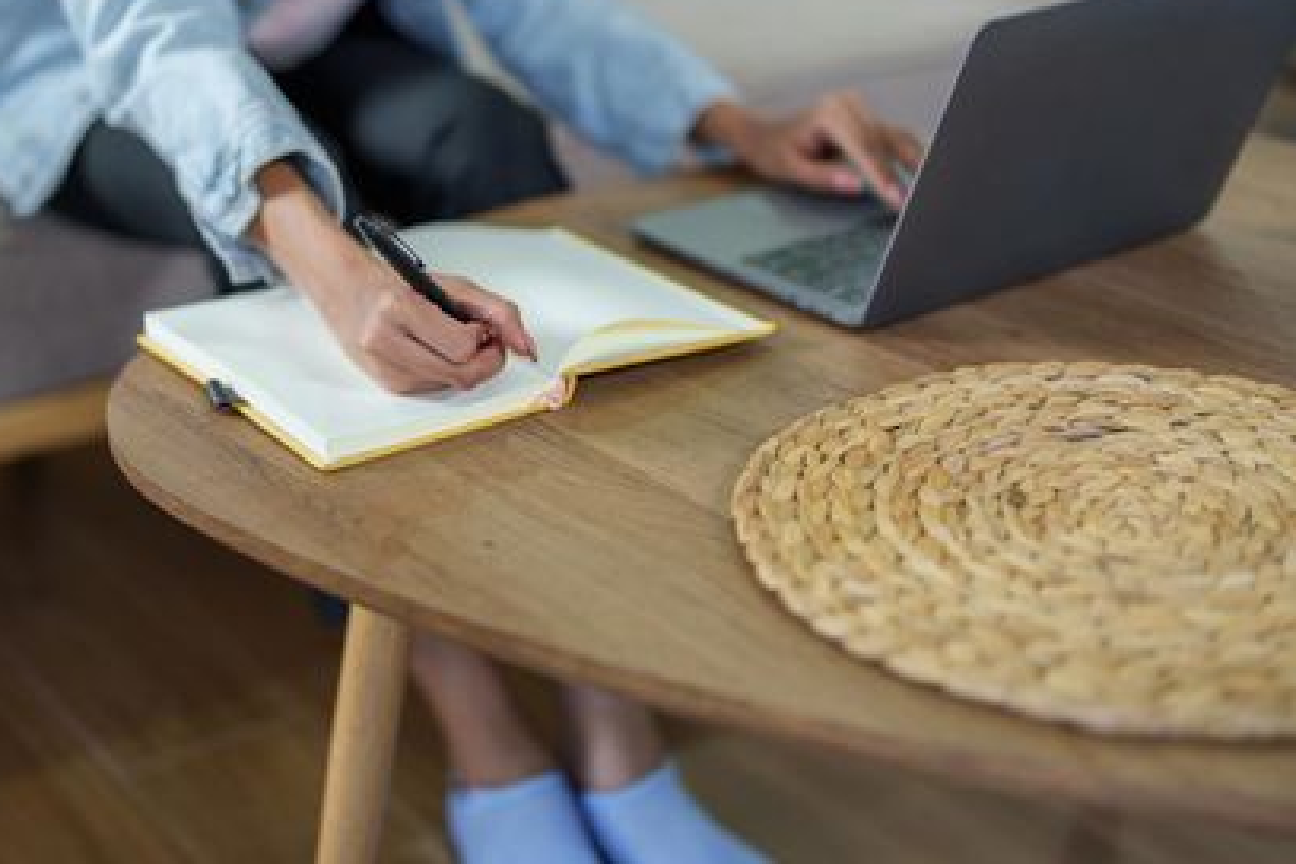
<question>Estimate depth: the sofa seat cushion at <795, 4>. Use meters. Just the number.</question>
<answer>2.46</answer>
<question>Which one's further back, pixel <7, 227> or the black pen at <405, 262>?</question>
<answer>pixel <7, 227></answer>
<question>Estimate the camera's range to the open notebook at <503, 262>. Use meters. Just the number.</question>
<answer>1.68</answer>
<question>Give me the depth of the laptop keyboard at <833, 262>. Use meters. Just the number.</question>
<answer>1.72</answer>
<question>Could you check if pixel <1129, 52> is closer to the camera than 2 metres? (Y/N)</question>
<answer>Y</answer>
